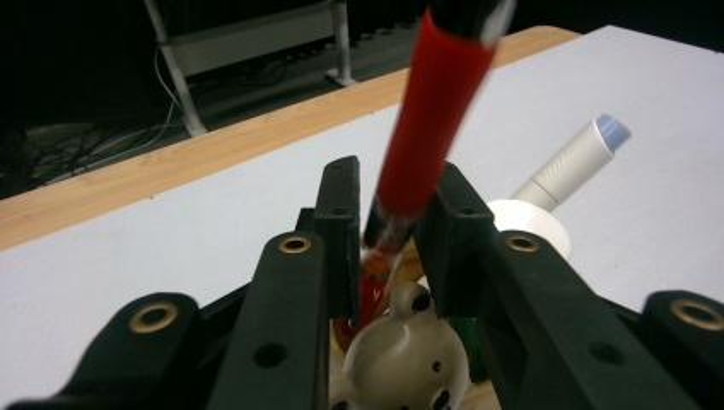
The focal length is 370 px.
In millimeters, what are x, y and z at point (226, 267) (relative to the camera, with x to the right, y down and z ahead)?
(-83, 38, 226)

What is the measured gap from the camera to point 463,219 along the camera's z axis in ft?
0.25

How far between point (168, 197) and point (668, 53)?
54.6 centimetres

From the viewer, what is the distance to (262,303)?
60 mm

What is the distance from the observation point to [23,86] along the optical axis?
139.5cm

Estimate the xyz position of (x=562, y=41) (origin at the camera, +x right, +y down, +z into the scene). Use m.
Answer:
(0.278, -0.227, 0.511)

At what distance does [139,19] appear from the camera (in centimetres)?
136.4

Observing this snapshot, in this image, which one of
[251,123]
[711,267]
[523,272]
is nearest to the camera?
[523,272]

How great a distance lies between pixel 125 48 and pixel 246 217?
4.818 feet

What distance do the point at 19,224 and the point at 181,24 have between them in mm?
1611

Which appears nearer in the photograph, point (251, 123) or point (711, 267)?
point (711, 267)

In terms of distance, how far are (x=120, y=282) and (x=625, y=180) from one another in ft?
1.14

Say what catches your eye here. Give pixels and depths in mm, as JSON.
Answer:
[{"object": "white marker", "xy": [572, 158], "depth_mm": 111}, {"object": "red pen", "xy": [427, 110], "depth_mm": 60}, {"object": "small spotted animal-shaped topper", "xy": [402, 351], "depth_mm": 71}]

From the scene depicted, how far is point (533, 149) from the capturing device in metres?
0.30

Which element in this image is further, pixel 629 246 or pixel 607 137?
pixel 629 246

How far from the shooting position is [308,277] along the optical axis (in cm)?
6.6

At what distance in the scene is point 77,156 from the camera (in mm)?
1500

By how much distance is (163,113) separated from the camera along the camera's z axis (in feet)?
5.20
